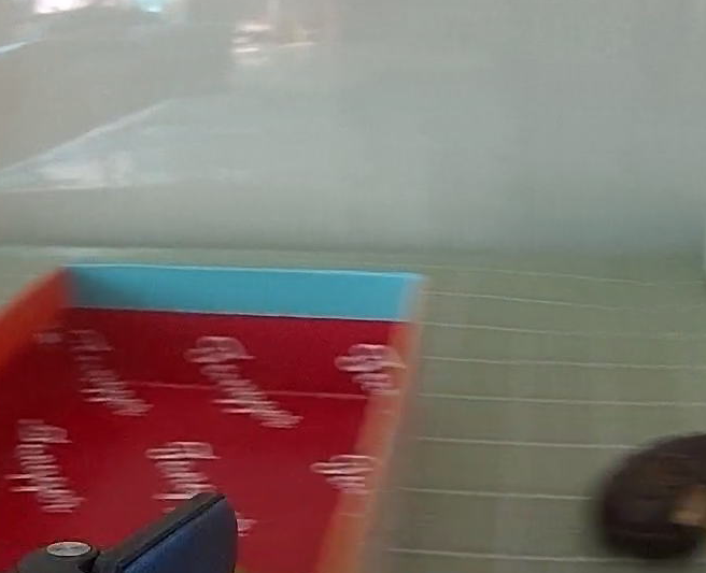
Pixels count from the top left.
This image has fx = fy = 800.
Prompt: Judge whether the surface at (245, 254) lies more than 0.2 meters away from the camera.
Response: Yes

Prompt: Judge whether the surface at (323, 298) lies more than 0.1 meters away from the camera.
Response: Yes

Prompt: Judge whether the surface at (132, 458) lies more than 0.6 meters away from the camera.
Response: No

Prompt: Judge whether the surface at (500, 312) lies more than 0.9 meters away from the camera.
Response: No

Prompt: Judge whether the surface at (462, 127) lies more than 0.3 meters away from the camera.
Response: Yes

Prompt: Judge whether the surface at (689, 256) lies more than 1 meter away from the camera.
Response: No

